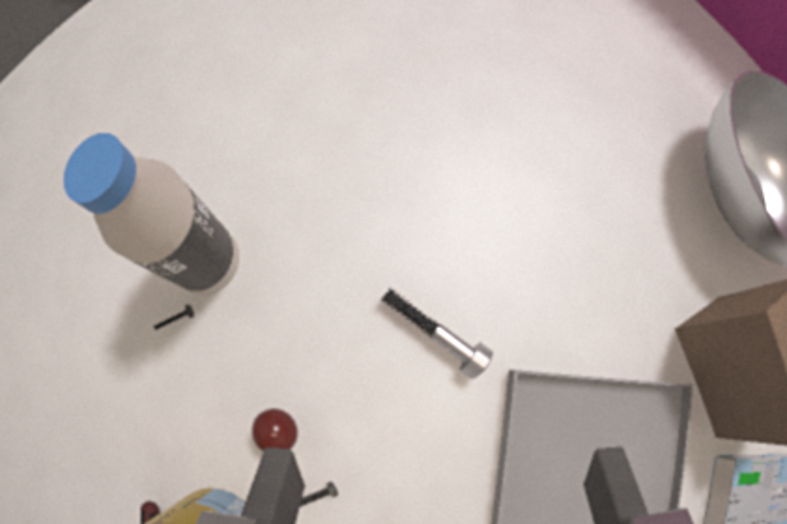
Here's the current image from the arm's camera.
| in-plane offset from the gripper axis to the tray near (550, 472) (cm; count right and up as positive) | [+7.2, -14.6] |
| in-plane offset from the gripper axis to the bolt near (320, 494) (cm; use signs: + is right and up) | [-7.9, -13.1] |
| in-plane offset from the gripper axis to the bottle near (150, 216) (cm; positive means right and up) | [-12.5, +5.3] |
